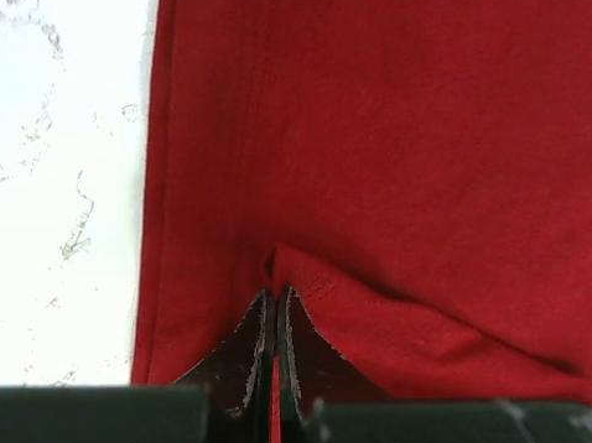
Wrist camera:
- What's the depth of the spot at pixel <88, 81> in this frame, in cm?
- 12.8 cm.
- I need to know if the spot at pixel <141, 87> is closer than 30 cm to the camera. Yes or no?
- Yes.
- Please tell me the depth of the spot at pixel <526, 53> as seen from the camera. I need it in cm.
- 14.8 cm.
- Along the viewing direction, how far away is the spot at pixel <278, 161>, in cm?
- 14.6 cm.
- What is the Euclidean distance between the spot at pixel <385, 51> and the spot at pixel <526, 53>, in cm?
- 4.5 cm.
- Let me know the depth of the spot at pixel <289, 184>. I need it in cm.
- 15.0 cm.
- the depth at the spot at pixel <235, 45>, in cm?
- 13.2 cm.
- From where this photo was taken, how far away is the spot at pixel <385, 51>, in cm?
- 14.0 cm.
